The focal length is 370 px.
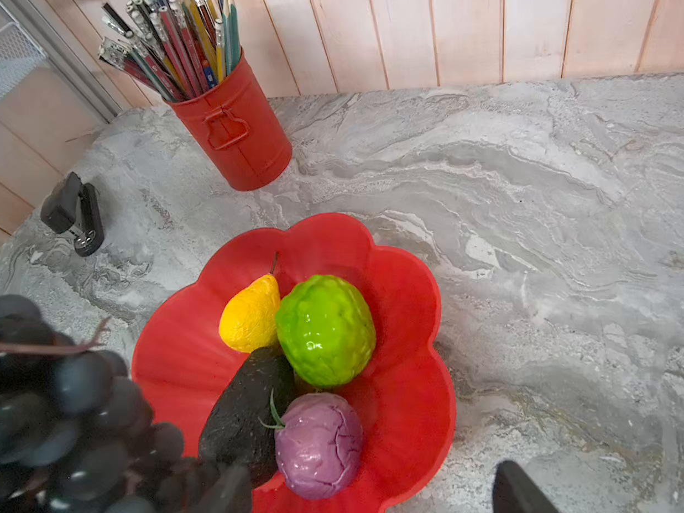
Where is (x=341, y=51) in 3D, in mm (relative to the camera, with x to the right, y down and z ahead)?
(1, -251, 499)

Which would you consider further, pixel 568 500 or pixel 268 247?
pixel 268 247

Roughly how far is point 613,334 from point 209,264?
31.7 centimetres

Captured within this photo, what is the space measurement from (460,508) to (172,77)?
0.409 m

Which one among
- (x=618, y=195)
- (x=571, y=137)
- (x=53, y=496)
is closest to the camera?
(x=53, y=496)

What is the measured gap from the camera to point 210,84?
380 mm

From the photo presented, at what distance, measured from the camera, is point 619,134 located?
32.3 centimetres

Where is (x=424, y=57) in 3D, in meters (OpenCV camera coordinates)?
(0.104, -0.230, 0.462)

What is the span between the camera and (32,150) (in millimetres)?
678

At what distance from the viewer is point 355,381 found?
280 mm

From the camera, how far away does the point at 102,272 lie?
0.471 m

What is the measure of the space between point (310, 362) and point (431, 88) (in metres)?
0.354

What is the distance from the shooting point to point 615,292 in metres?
0.251

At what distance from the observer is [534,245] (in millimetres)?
293

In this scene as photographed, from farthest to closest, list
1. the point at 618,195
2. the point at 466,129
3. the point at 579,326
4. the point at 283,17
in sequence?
the point at 283,17 → the point at 466,129 → the point at 618,195 → the point at 579,326

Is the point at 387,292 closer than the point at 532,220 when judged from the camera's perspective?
Yes

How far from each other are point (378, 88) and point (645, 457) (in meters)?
0.472

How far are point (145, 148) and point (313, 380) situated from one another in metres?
0.513

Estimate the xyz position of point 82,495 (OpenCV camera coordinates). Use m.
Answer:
(-0.071, 0.062, 0.105)

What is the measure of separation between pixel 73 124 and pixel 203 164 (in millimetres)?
375

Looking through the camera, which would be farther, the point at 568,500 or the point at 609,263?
the point at 609,263

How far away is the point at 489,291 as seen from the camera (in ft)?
0.934

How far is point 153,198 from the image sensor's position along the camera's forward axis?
0.522 metres
